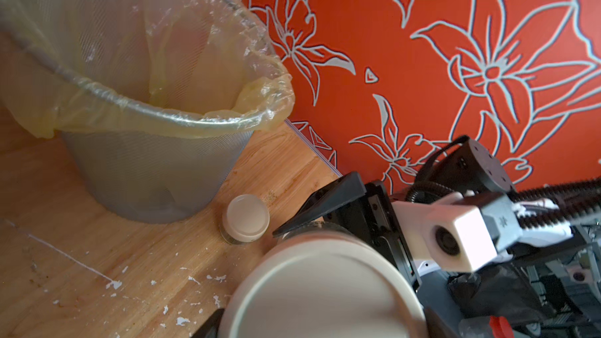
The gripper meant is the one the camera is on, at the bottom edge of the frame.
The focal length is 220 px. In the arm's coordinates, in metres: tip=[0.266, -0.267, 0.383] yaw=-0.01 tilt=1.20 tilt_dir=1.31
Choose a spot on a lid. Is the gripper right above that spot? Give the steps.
Lid: pixel (244, 218)
Where the gripper would land: (323, 319)
Offset right in the picture ≈ 0.014 m, after correcting for the viewing angle (in raw pixels, the point is left of the landing spot)
Offset up in the picture ≈ 0.197 m
Picture right, in the arm's axes = (cos(yaw), sin(yaw)) = (cos(-0.01), sin(-0.01)) = (1.000, -0.010)
Picture up, in the arm's axes = (-sin(yaw), cos(yaw)) = (0.010, 1.000)
Move = offset right × picture right + offset up × picture up = 0.014 × (1.000, -0.010) + 0.197 × (0.010, 1.000) = (0.016, 0.197) m
Target = tip + move = (0.266, -0.267) + (0.016, 0.197) = (0.282, -0.070) m
Distance to move = √(0.016² + 0.197²) = 0.198 m
Lined up (within 0.02 m)? 0.198 ≥ 0.02, so no
